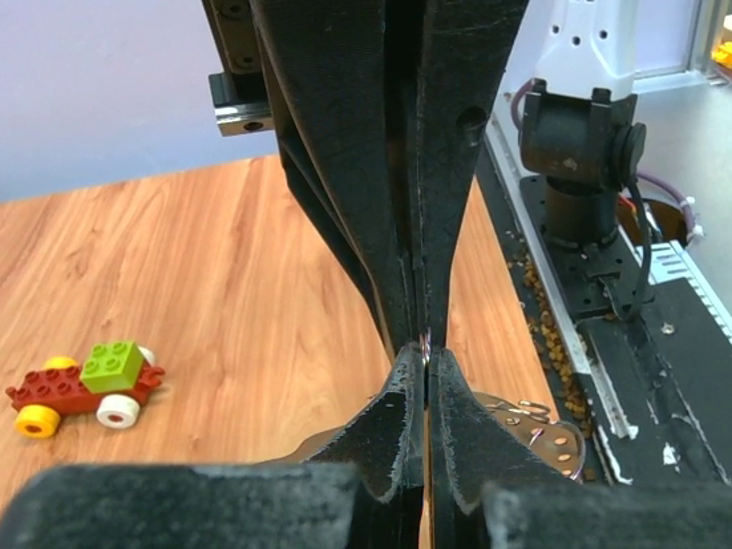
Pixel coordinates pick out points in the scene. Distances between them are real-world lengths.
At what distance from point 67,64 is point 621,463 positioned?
2.400ft

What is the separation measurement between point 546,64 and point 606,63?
0.043 metres

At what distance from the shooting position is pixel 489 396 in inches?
15.91

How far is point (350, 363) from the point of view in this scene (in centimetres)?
45.9

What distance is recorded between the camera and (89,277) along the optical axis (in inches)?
24.14

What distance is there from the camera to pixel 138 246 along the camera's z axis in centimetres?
63.8

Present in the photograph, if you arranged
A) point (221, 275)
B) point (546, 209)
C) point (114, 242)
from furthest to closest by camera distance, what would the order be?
point (114, 242) → point (221, 275) → point (546, 209)

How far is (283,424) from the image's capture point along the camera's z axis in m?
0.428

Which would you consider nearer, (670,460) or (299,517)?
(299,517)

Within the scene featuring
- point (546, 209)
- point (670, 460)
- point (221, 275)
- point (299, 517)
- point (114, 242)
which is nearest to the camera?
point (299, 517)

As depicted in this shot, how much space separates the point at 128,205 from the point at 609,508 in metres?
0.740

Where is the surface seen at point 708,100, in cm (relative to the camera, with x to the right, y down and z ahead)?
(40.7, -20.8, 64.3)

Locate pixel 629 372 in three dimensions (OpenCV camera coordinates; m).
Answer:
(0.191, 0.071, 0.396)

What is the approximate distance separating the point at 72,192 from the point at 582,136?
627 millimetres

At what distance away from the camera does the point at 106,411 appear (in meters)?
0.441

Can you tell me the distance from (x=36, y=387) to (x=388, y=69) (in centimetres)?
44.7

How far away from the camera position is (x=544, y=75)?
40.8cm

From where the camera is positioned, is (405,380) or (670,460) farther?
(670,460)

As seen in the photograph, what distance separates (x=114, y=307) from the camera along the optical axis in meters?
0.568

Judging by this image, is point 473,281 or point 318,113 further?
point 473,281

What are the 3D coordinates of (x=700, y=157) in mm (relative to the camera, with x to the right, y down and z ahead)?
(349, -123, 564)

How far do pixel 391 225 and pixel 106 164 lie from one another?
76.8 centimetres

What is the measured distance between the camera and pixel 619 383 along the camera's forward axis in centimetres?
39.2
